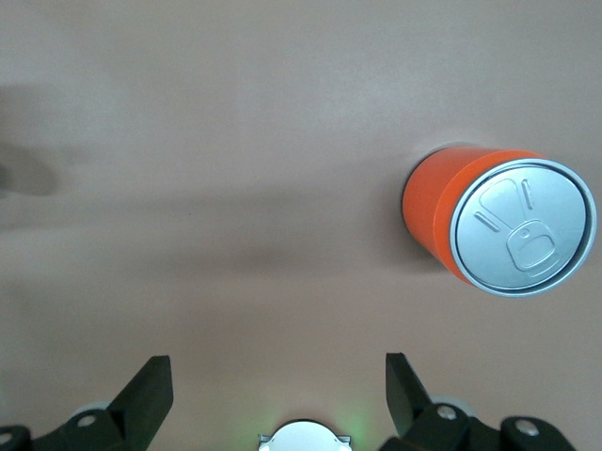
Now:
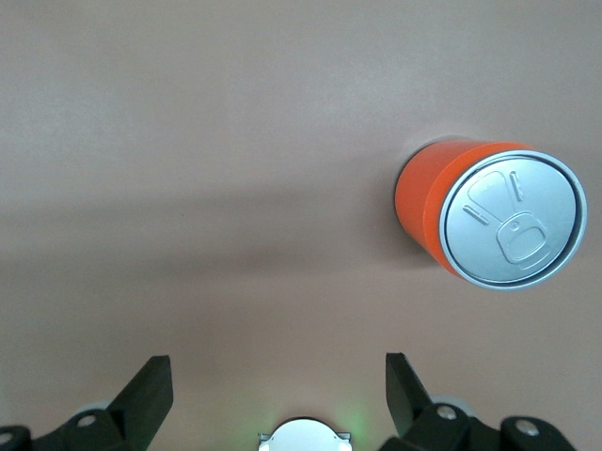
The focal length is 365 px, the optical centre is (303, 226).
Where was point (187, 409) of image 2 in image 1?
[188, 408]
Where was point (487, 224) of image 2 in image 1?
[498, 230]
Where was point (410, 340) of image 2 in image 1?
[413, 343]
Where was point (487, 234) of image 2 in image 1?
[497, 241]
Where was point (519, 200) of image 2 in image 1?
[530, 208]
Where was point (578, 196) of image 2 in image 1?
[589, 205]
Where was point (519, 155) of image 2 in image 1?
[531, 163]
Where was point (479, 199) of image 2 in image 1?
[490, 206]
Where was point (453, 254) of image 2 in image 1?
[463, 260]
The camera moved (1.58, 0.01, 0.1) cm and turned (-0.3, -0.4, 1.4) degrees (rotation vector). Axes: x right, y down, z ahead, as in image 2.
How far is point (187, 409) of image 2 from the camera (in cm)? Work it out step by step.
Same point in image 1: (188, 408)
Lens distortion: small
Corrected for the turn = (188, 408) rotated by (0.3, 0.4, -1.4) degrees = (196, 408)
Parallax in x = 196 − 187 = 9 px, too small to triangulate
Depth ≈ 72.3 cm
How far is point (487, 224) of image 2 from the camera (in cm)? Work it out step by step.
Same point in image 1: (498, 230)
Lens distortion: small
Corrected for the turn = (498, 230) rotated by (0.3, 0.4, -1.4) degrees = (501, 223)
Parallax in x = 501 − 487 = 14 px
Pixels from centre = 501 − 303 = 198 px
Depth = (focal length × move right − pixels from centre × move ahead) / parallax = (365 × 1.58 − 198 × 0.1) / 14 = (576.7 − 19.8) / 14 = 556.9 / 14 = 39.8 cm
